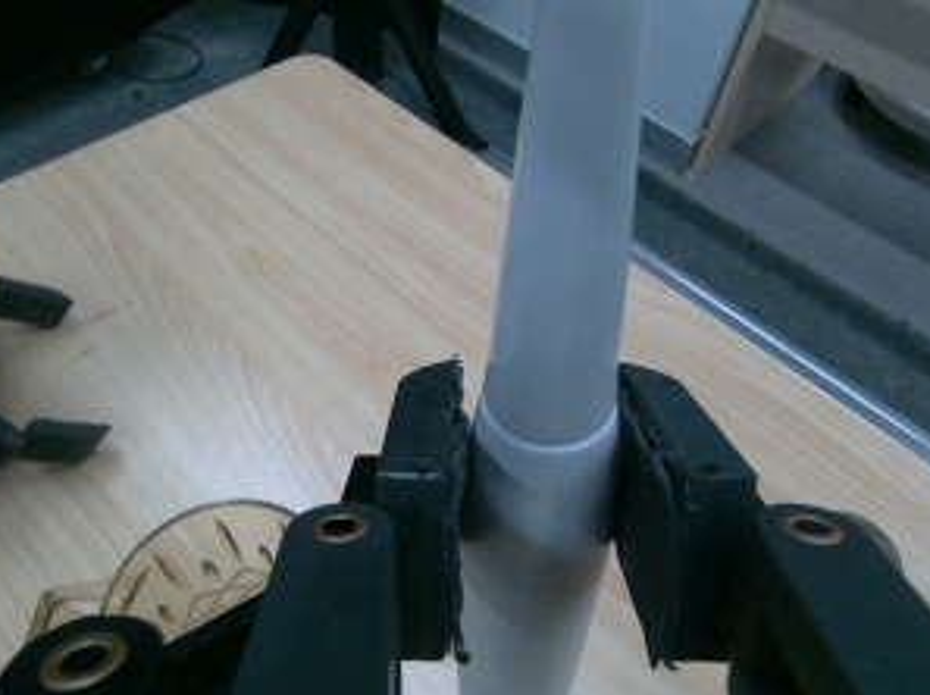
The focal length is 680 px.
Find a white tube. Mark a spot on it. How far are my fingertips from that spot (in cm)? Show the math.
Where the fingertips would meet: at (528, 414), depth ≈ 11.2 cm
White tube: at (565, 267), depth ≈ 7.7 cm
Forward = object depth − fingertip depth = 7.7 − 11.2 = -3.5 cm
Right of the fingertips ≈ 0.1 cm
Down from the fingertips ≈ -1.9 cm
Total distance = √(forward² + right² + down²) = √((-3.5)² + 0.1² + (-1.9)²) = 4.0 cm
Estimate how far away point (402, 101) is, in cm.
157.4
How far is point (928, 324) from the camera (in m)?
1.27
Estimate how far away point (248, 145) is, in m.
0.50
